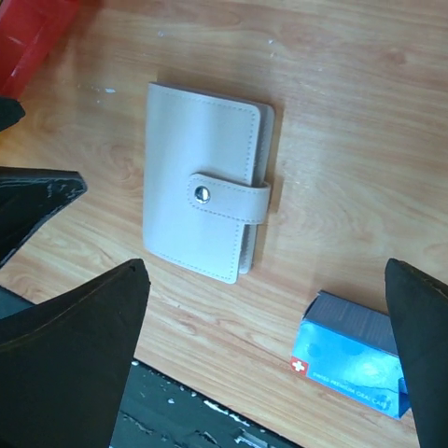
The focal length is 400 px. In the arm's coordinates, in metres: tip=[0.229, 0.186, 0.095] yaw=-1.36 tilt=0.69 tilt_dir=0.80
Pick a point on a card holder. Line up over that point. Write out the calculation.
Card holder: at (207, 130)
Going straight down, the gripper lands at: (320, 210)
Gap right in the picture ~ -0.056 m
Gap up in the picture ~ 0.044 m
Picture right, in the arm's axes = (cos(yaw), sin(yaw)) = (cos(-1.36), sin(-1.36)) = (0.209, -0.978)
Picture up, in the arm's axes = (-sin(yaw), cos(yaw)) = (0.978, 0.209)
Move = gap right * picture right + gap up * picture up = -0.056 * (0.209, -0.978) + 0.044 * (0.978, 0.209) = (0.031, 0.064) m
New position = tip + move = (0.229, 0.186) + (0.031, 0.064) = (0.260, 0.250) m
Length of the move = sqrt(0.031**2 + 0.064**2) = 0.071 m
Lined up already (within 0.02 m)? 0.071 >= 0.02, so no
